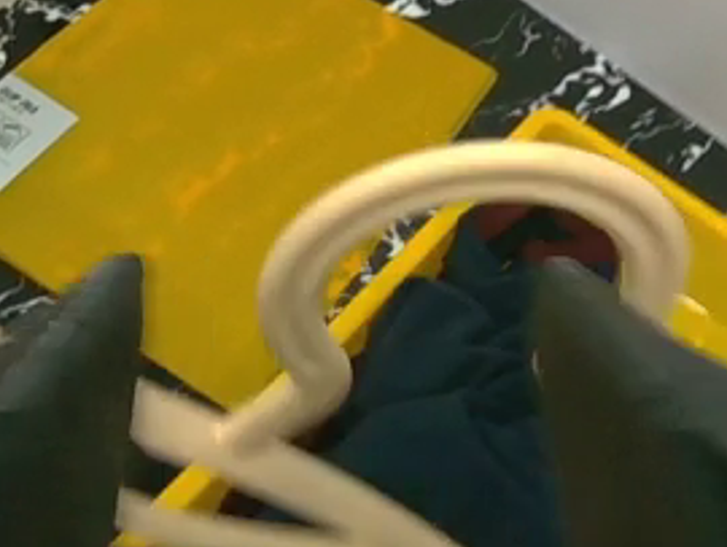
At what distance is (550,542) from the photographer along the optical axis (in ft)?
1.345

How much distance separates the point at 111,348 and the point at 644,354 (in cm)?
5.9

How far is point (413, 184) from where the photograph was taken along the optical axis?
5.29 inches

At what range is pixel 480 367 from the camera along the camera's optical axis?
1.518ft

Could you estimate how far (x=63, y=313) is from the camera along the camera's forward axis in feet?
0.391

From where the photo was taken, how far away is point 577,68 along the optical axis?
737 millimetres

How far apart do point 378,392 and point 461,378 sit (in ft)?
0.129

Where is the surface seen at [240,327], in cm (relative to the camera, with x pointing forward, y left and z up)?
(57.1, 6.6, -2.8)

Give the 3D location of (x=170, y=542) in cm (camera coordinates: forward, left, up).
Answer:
(43.5, 7.7, -10.6)

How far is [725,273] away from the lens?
2.000 feet

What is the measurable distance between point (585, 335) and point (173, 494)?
36.4cm

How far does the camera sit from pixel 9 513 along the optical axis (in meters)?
0.089

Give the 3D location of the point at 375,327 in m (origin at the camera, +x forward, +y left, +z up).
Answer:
(0.515, -0.006, -0.025)

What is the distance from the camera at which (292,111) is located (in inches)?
26.06

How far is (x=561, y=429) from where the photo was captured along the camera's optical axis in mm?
128

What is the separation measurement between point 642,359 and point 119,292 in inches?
2.46
